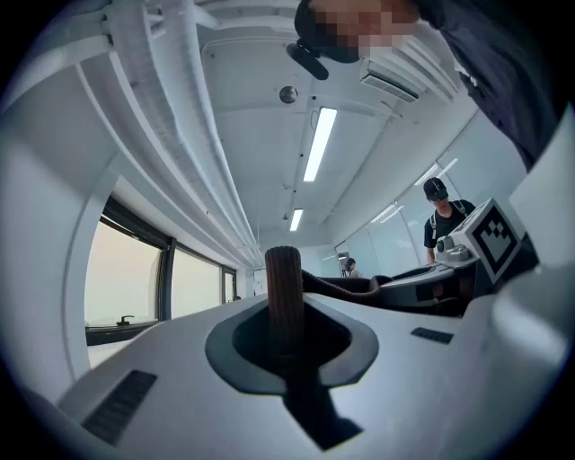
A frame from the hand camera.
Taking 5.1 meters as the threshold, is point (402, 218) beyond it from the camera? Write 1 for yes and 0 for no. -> 0
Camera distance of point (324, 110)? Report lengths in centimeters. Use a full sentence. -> Point (324, 110) appears at a camera distance of 120 centimeters.
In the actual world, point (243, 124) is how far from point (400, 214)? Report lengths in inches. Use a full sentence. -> Going straight from point (243, 124) to point (400, 214) covers 125 inches.
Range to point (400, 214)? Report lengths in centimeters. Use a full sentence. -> The camera is separated from point (400, 214) by 226 centimeters.
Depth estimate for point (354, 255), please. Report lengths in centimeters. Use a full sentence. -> Looking through the camera, point (354, 255) is about 383 centimeters away.
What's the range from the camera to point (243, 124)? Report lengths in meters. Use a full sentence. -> The range from the camera to point (243, 124) is 1.59 meters.
